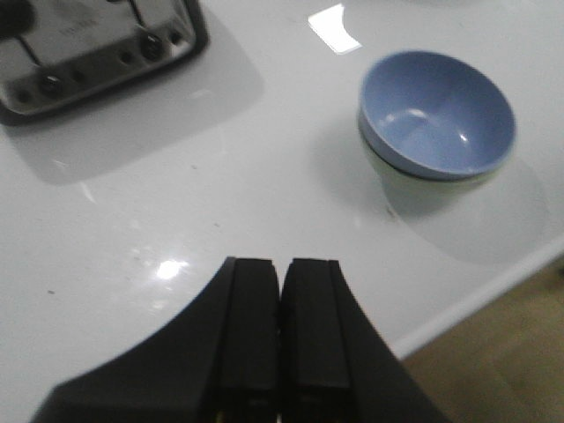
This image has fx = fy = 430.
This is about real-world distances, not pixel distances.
[INFO] direct distance the point at (209, 68)–the point at (408, 381): 0.516 meters
[INFO] farther from viewpoint the point at (209, 68) vs the point at (96, 35): The point at (209, 68)
[INFO] depth of the point at (408, 381): 0.073 meters
